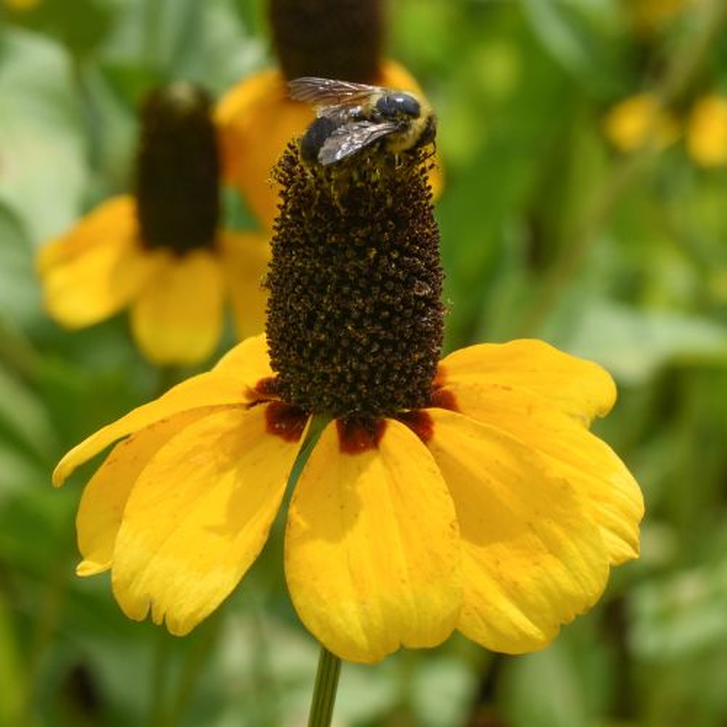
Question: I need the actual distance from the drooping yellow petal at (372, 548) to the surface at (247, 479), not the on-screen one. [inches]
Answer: Around 0.6 in

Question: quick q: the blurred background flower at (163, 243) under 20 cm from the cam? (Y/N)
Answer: N

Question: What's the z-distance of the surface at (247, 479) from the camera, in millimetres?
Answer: Around 191 mm

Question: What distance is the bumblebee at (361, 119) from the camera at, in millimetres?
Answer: Around 199 mm

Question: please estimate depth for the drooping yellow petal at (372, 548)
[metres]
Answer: Around 0.183 m

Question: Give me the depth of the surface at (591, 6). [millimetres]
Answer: Around 380 mm

